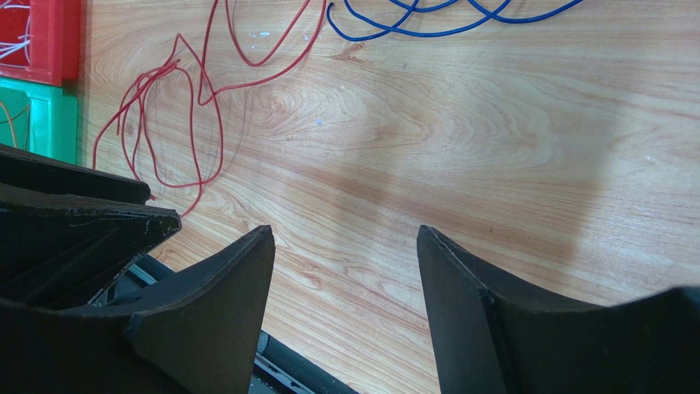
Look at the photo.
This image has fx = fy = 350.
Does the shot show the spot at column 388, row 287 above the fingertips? No.
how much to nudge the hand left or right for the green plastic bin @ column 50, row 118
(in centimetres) 31.8 cm left, approximately.
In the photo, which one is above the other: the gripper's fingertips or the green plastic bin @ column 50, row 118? In the photo, the green plastic bin @ column 50, row 118 is above the gripper's fingertips.
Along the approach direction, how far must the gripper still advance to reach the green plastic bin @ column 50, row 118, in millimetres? 220 mm or so.
